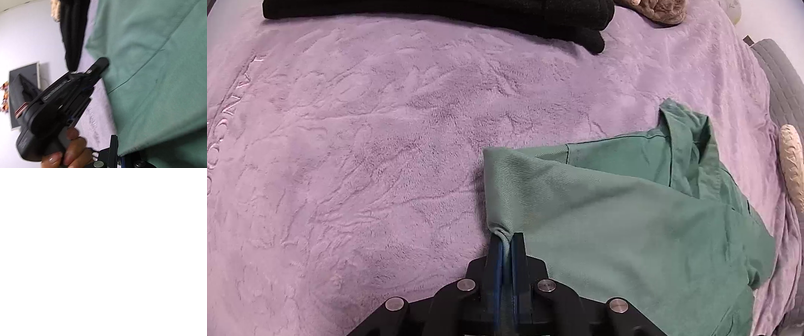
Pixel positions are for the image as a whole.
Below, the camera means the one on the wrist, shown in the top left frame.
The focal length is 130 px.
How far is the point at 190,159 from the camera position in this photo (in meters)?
0.071

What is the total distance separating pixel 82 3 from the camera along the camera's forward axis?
0.286 meters

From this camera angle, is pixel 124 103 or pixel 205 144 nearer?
pixel 205 144

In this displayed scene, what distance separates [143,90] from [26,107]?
0.125m

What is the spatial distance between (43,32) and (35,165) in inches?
72.37

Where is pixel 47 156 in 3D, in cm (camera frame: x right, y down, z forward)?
(-7.7, 9.1, 13.7)

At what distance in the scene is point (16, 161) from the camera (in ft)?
3.322

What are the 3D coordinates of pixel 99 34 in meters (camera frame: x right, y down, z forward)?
(-0.008, -0.081, 0.199)

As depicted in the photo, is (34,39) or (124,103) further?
(34,39)

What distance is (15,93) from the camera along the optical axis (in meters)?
0.148

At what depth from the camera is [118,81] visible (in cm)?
16.2

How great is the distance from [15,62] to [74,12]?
1.620 metres

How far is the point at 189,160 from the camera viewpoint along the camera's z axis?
0.071 meters

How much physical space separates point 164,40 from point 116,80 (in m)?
0.087

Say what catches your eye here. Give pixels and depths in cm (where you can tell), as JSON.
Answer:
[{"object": "green shirt", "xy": [193, 58]}, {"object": "black garment", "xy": [72, 17], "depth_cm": 31.8}]

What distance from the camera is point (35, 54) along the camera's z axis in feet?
5.133

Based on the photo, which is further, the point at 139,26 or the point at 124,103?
the point at 124,103

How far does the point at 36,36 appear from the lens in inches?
66.21
